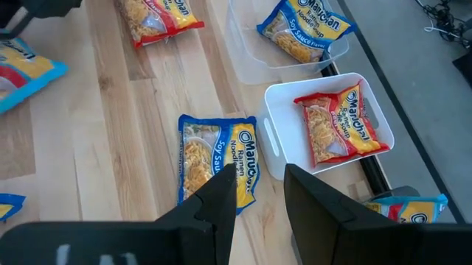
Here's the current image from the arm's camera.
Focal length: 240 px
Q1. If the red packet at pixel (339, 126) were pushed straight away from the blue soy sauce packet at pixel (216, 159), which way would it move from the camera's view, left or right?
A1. right

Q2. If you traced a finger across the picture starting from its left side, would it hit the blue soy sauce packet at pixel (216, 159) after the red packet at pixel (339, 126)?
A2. no

